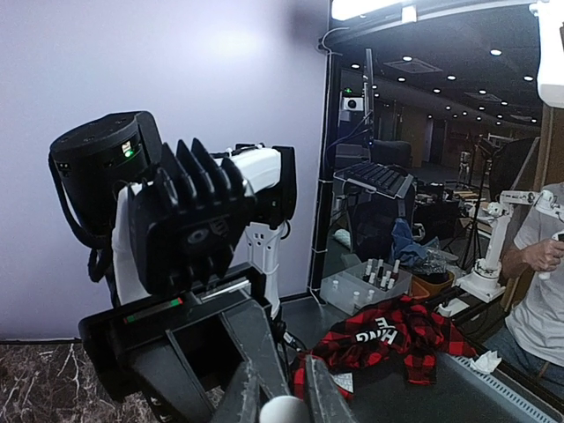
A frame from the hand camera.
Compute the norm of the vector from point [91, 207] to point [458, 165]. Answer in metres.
approximately 4.832 metres
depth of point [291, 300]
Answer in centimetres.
approximately 87.8 centimetres
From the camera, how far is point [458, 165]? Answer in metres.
approximately 3.963 metres
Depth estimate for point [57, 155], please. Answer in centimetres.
approximately 13.9 centimetres
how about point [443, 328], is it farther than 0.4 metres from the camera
yes
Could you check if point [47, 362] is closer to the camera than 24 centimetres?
no
